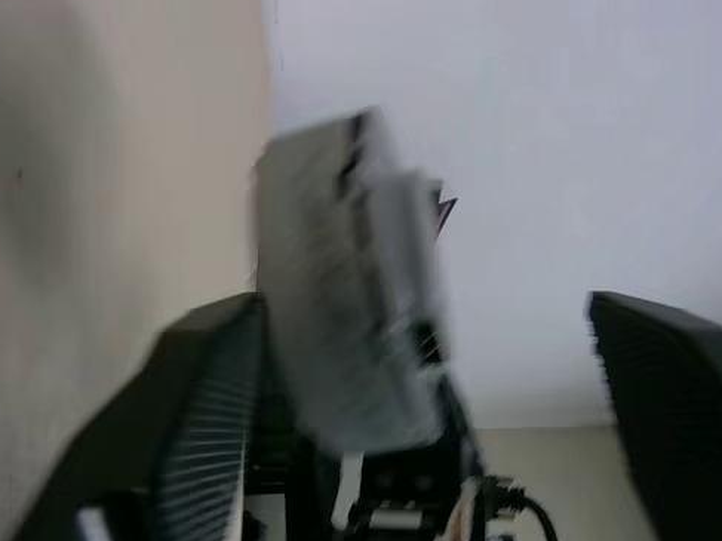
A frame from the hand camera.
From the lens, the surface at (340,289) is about 95 mm away.
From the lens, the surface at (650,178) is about 802 mm away.
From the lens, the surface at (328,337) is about 98 mm away.
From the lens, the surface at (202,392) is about 69 mm away.
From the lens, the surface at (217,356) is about 76 mm away.
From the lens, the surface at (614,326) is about 91 mm away.
